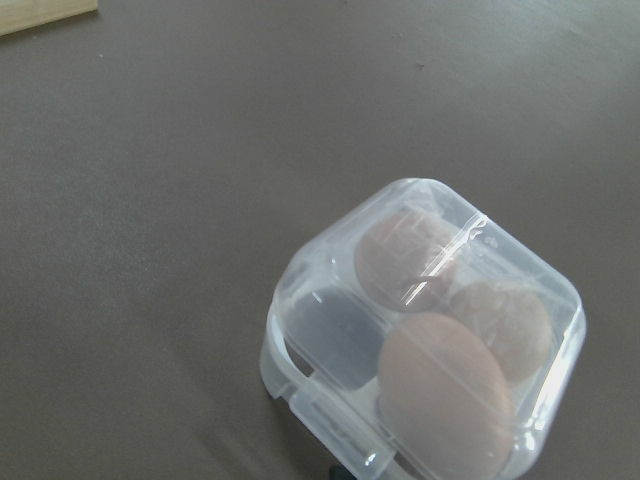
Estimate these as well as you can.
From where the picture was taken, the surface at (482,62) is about 41 centimetres away.
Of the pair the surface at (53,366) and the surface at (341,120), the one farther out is the surface at (341,120).
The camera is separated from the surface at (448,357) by 15 centimetres.
